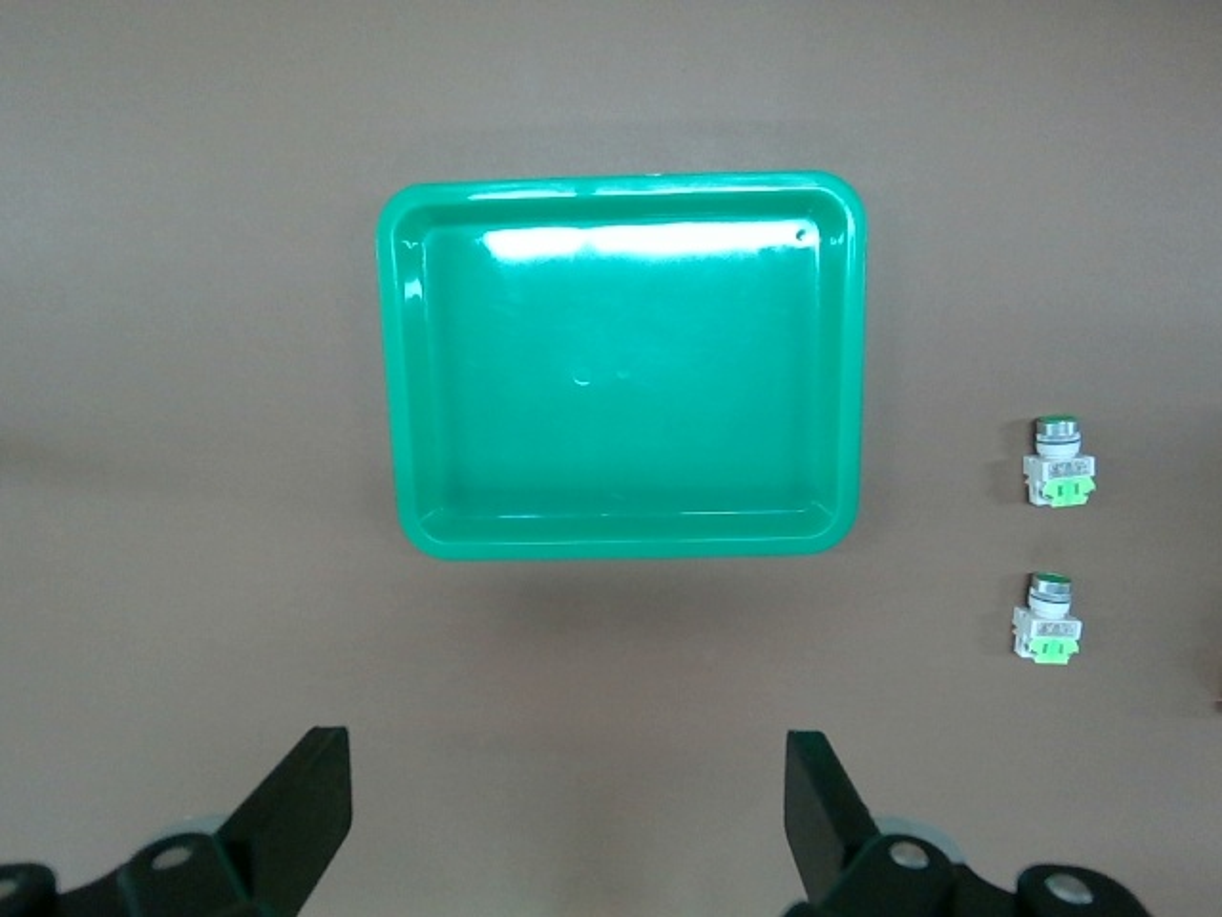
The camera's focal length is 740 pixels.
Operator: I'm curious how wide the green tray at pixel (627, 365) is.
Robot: It's about 33.1 centimetres across.
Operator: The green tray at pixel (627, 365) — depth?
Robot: 54.1 centimetres or so.
